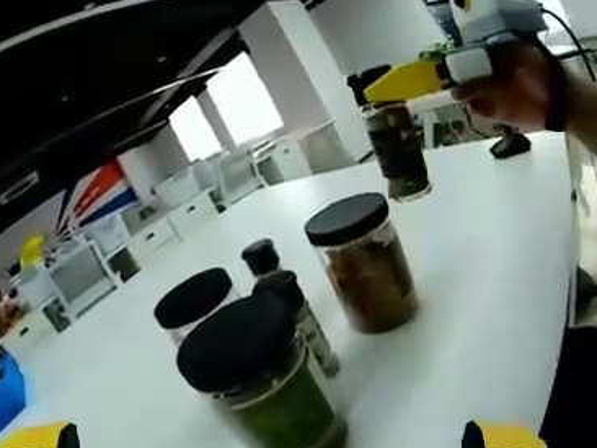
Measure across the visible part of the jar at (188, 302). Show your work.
Physical size ≈ 8.3 cm
Edges: (162, 328), (224, 270)
Size in the image = √((224 - 162)² + (328 - 270)²) = 85 px
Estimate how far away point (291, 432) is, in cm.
21.0
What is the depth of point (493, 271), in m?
0.319
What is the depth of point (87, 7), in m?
1.849
